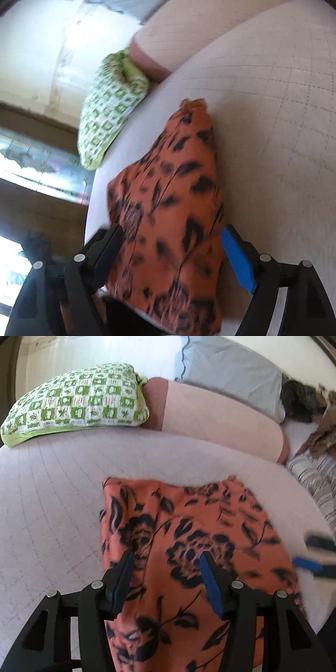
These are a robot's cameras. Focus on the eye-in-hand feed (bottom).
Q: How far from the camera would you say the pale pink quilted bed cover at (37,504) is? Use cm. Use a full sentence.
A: The distance from the camera to the pale pink quilted bed cover at (37,504) is 19.6 cm.
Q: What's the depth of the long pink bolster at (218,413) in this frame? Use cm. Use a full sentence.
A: From the lens, the long pink bolster at (218,413) is about 57.8 cm away.
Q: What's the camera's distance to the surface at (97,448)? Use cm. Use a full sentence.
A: Relative to the camera, the surface at (97,448) sits at a depth of 35.3 cm.
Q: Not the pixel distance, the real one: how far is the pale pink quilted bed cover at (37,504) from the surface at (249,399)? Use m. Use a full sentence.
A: The distance from the pale pink quilted bed cover at (37,504) to the surface at (249,399) is 0.906 m.
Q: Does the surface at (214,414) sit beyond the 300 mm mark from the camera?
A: yep
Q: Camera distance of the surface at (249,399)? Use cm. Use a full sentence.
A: The z-distance from the camera to the surface at (249,399) is 59.2 cm.
